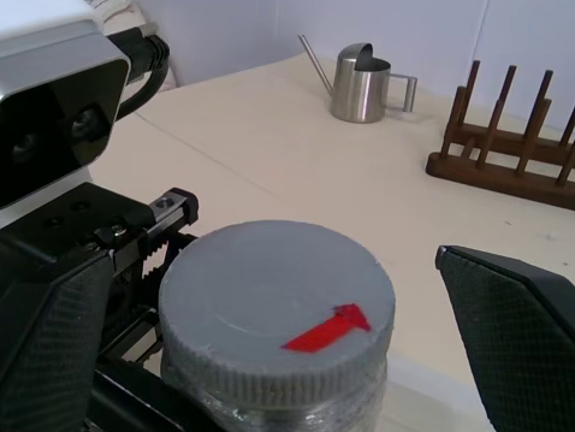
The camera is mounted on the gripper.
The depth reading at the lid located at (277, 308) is 9.7 cm.
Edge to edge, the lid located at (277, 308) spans 4.7 cm.
